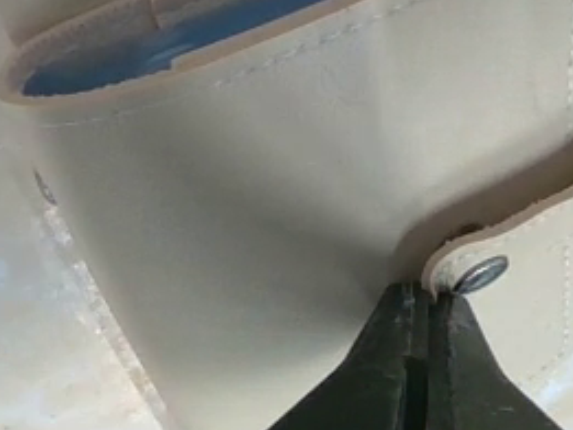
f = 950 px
What's the distance to the spot at pixel 53,25 from the camera position? A rough figure will do.
12cm from the camera.
Please determine how far apart the spot at pixel 567,143 and the spot at pixel 53,25 are. A rough figure will do.
I get 7cm.
How far does the camera sit from the spot at pixel 435,14? A rough figure will do.
Its depth is about 11cm.
Where along the depth axis is the spot at pixel 442,150, counting from the camera? A rough figure will do.
Looks like 13cm.
Tell me the distance from the camera to the spot at pixel 352,172. A rough figure will do.
The camera is 12cm from the spot at pixel 352,172.
How far off is the spot at pixel 319,189 from the spot at pixel 442,150? A rough figure will do.
Estimated: 2cm.
is the spot at pixel 9,14 more distant from the lens than the spot at pixel 567,143
Nope
I'm wondering how far the spot at pixel 435,14 is from the spot at pixel 9,14. A rough figure will do.
Just about 5cm.
